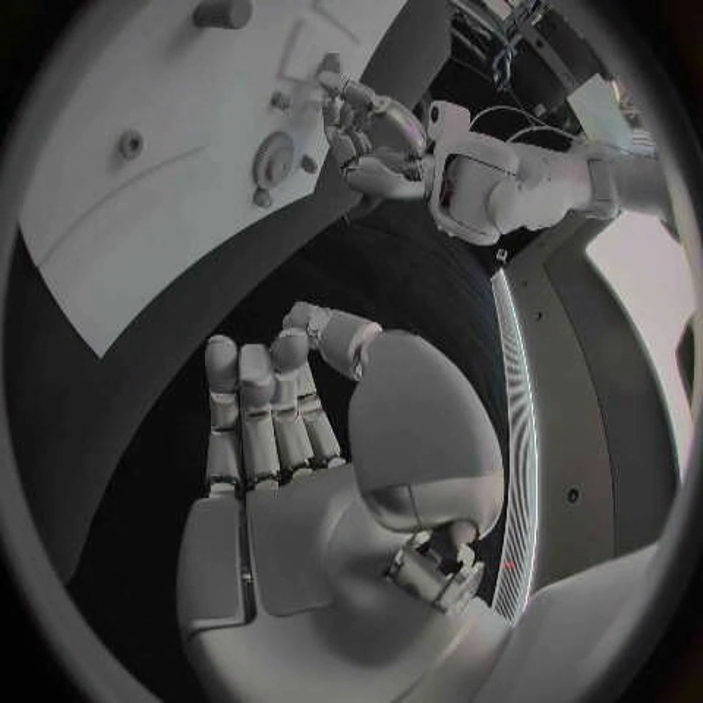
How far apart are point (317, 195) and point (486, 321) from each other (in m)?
1.973

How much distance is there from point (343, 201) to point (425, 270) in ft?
3.419

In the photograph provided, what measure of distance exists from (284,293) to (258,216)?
0.563m

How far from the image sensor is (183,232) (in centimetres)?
13.9

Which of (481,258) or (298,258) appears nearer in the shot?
(298,258)

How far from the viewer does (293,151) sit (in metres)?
0.191

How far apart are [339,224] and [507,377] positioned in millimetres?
1784

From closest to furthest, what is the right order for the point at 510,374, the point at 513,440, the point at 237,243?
the point at 237,243 → the point at 513,440 → the point at 510,374

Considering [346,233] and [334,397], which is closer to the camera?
[334,397]

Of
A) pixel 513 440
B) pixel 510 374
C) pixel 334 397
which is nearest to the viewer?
pixel 334 397

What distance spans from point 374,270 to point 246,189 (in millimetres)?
978

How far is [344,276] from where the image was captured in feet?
3.188

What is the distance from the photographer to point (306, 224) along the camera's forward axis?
439mm

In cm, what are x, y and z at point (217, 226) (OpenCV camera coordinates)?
(-14.7, -11.4, 17.9)

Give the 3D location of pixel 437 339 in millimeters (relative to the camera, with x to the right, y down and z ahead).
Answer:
(563, -57, 1140)

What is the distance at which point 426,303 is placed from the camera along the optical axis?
122.4 centimetres

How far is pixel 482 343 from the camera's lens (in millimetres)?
1452

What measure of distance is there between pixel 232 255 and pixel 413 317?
102.6cm

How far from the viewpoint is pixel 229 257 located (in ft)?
0.820

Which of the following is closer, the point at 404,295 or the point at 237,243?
the point at 237,243

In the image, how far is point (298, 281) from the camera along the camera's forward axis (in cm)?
83.3

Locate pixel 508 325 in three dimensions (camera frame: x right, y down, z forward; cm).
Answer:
(181.1, -22.0, 173.9)

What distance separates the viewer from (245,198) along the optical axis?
0.192m
